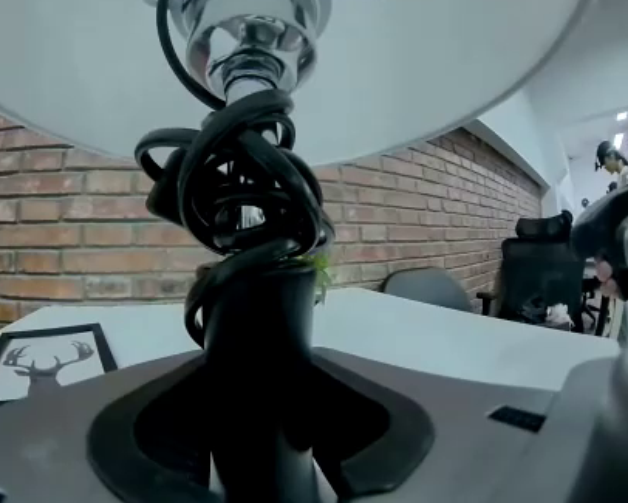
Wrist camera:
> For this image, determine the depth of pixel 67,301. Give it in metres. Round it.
0.32
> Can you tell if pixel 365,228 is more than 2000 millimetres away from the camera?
no
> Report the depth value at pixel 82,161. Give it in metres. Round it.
0.33
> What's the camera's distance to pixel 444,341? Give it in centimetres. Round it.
32
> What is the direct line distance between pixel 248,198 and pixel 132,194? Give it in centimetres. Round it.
50
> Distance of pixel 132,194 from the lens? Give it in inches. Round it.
16
